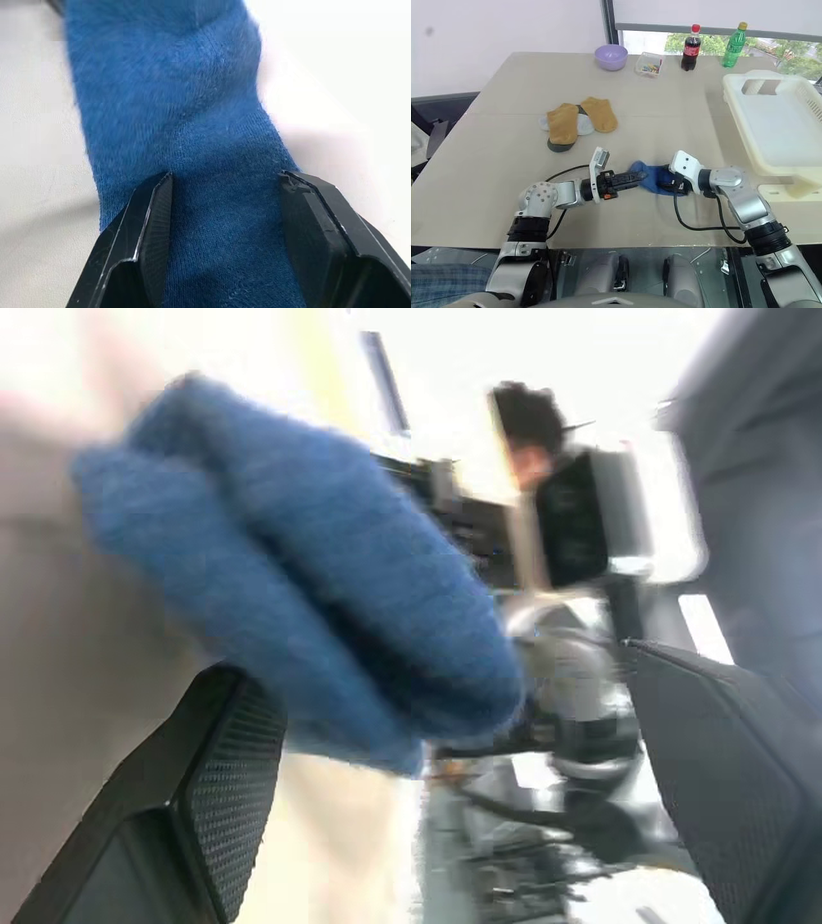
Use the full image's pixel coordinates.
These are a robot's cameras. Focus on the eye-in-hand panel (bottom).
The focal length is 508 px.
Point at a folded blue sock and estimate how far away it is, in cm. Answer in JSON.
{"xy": [320, 590], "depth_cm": 7.4}
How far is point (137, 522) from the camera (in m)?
0.07
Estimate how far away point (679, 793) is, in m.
0.08
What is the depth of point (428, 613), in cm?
7.5
